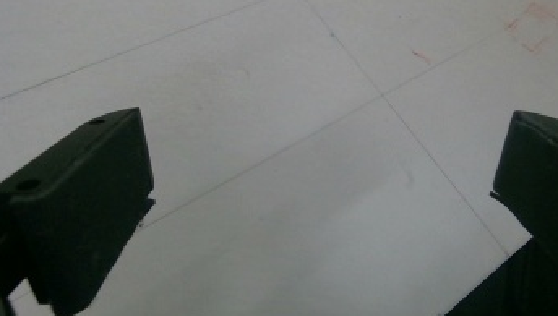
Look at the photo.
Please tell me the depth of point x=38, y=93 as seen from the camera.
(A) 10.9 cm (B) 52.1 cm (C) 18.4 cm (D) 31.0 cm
C
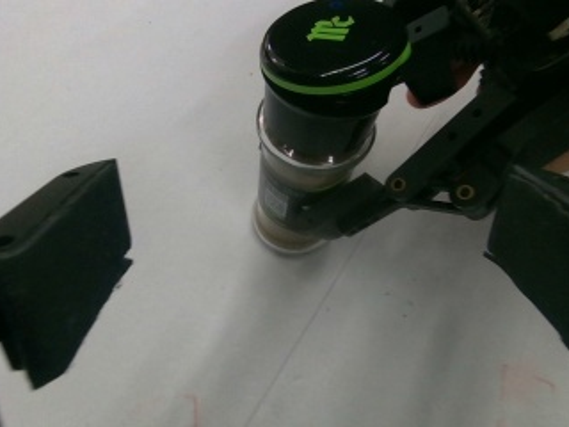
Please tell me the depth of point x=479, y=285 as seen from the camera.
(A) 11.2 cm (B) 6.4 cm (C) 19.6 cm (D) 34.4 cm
C
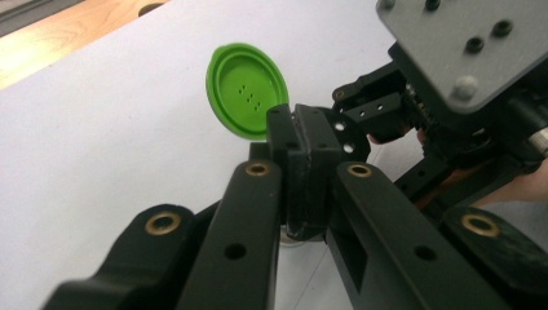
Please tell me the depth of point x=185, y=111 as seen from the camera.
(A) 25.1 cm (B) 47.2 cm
A
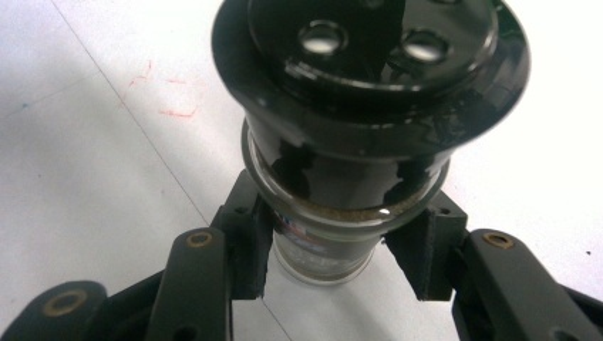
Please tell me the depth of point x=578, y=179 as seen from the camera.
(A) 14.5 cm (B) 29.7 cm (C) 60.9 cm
A
